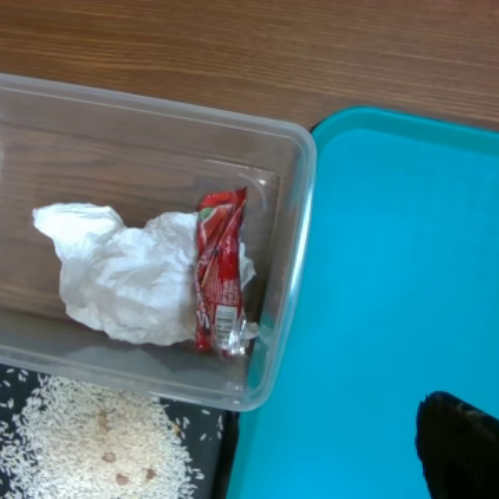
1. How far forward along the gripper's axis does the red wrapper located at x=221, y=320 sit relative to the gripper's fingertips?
about 20.9 centimeters
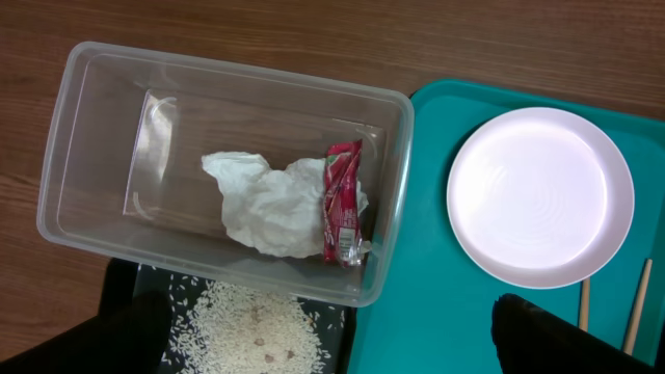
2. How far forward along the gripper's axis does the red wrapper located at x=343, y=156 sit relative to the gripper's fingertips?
about 26.8 centimeters
